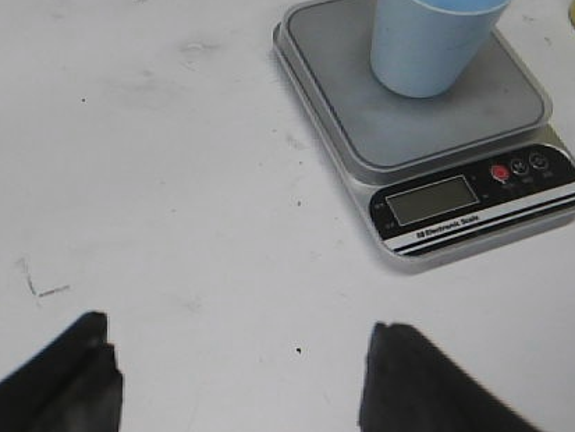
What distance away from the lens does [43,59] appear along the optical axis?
0.469m

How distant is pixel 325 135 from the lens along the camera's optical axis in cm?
43.5

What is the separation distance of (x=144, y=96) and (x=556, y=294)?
0.291 meters

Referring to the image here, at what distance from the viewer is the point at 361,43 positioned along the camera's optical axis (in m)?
0.454

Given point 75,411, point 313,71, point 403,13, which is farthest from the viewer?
point 313,71

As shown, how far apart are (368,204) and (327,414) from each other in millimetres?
124

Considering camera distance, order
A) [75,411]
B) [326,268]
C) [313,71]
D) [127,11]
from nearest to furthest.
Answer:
[75,411], [326,268], [313,71], [127,11]

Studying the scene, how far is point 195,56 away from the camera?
485 mm

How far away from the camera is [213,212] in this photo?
16.55 inches

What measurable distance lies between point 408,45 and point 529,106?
10.5 centimetres

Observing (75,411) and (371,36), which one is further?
(371,36)

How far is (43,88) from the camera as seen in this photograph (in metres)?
0.456

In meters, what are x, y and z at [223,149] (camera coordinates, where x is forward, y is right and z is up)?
(0.446, -0.042, 0.043)

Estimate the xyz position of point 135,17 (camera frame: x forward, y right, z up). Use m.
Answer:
(0.498, -0.112, 0.146)

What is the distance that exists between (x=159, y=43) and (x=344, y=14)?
133mm

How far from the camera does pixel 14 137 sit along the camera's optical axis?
433 mm

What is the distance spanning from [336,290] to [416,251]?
52 millimetres

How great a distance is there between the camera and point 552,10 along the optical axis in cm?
54.8

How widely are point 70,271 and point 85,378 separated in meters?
0.307

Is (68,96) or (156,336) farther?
(68,96)

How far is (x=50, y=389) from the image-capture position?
8.9 centimetres

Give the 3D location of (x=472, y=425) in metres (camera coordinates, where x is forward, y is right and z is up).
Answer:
(0.085, 0.023, -0.026)

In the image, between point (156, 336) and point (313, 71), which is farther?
point (313, 71)
